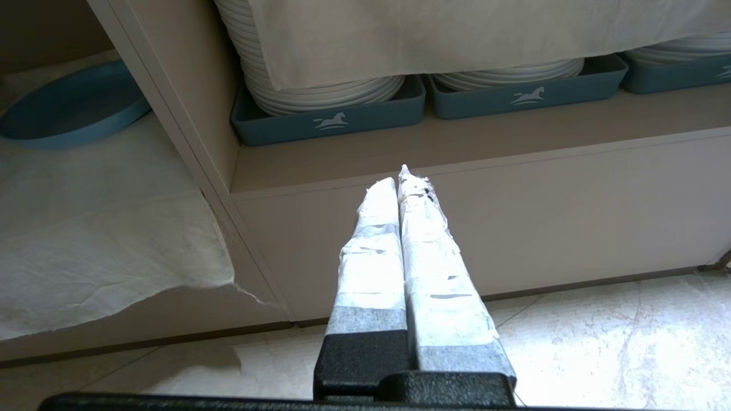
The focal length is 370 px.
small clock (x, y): No small clock in view
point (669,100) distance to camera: 17.6 in
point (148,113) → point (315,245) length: 10.0 in
